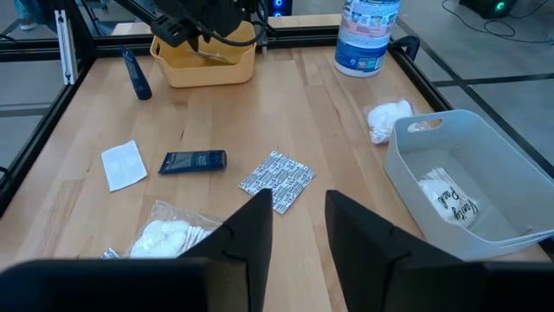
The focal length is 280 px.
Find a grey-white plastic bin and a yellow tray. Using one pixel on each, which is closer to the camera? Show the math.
Grey-white plastic bin: pixel (462, 146), depth ≈ 44.2 cm
Yellow tray: pixel (191, 70), depth ≈ 54.6 cm
Comparison: 44.2 < 54.6
Closer: grey-white plastic bin
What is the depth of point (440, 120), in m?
0.424
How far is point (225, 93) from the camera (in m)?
0.574
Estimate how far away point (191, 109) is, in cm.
53.9
